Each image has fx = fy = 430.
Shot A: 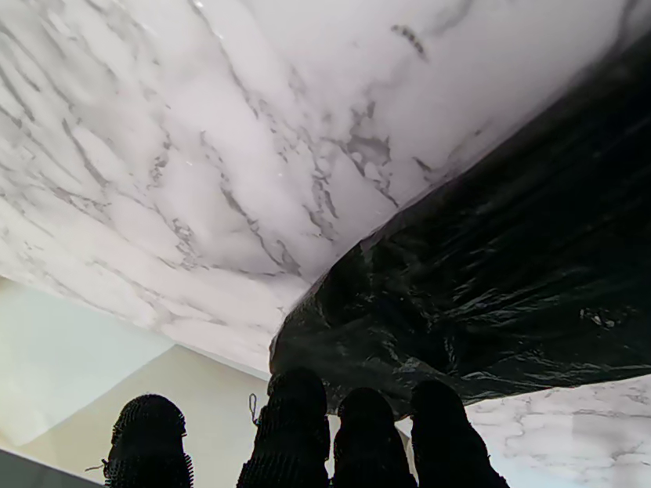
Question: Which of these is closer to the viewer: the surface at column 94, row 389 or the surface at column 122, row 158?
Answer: The surface at column 122, row 158

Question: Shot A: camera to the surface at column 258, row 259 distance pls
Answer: 175mm

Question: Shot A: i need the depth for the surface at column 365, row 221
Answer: 121mm

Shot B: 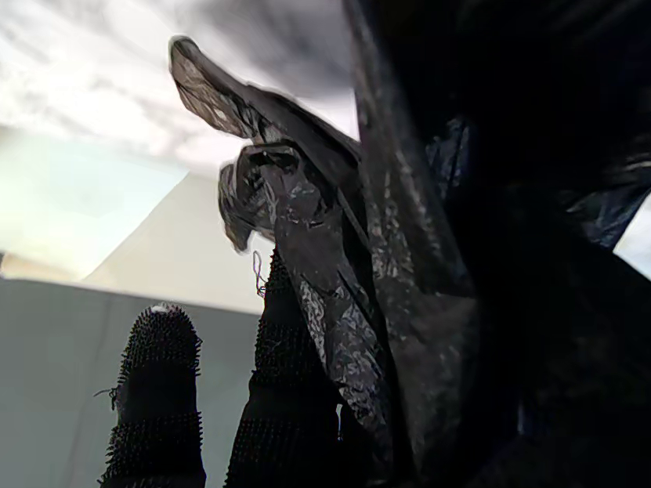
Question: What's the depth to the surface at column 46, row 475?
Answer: 427mm

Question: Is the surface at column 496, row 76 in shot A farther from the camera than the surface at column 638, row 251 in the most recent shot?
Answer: No

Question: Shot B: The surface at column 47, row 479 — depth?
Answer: 426mm

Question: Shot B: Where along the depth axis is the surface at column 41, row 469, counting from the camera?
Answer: 426mm

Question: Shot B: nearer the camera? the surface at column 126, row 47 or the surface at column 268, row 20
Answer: The surface at column 268, row 20

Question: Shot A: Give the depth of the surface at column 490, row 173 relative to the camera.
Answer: 85mm

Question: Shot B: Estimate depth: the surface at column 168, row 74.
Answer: 217mm

